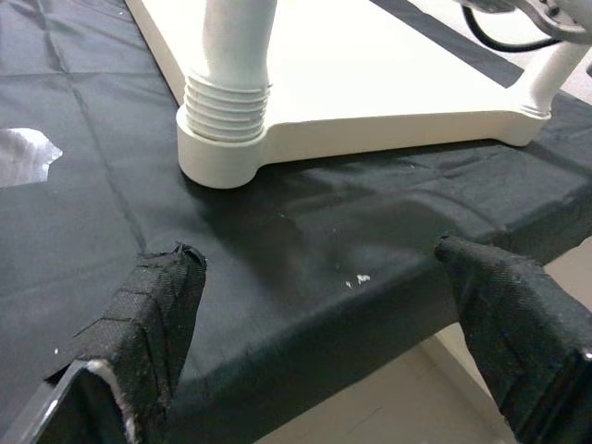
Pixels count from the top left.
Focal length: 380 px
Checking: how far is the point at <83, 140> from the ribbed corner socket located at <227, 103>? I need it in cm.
about 8.4 centimeters

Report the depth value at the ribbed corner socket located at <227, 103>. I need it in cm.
about 18.3 centimeters

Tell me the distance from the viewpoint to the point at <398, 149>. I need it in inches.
about 11.8 inches

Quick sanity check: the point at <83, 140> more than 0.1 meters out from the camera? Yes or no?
yes

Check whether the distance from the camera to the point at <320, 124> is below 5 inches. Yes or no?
no

